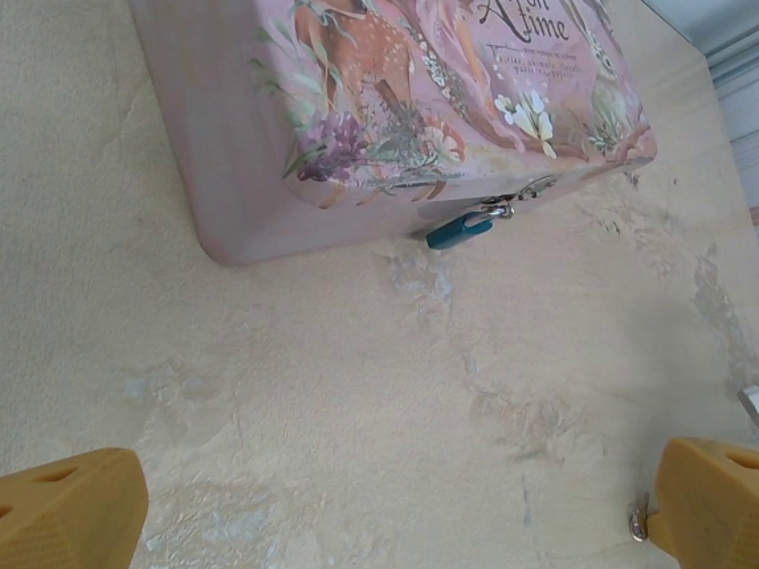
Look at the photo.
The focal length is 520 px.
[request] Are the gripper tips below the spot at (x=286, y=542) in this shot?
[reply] no
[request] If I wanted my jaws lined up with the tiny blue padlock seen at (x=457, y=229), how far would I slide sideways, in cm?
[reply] 3.0 right
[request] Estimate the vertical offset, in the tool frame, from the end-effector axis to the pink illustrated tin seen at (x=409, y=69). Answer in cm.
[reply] 5.9 up
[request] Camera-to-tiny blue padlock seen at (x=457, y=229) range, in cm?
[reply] 25.0
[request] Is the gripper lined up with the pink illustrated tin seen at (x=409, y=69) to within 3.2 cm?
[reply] no
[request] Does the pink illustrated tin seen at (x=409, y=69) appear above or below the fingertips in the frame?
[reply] above
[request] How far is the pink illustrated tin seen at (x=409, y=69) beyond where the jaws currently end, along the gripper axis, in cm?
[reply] 11.9
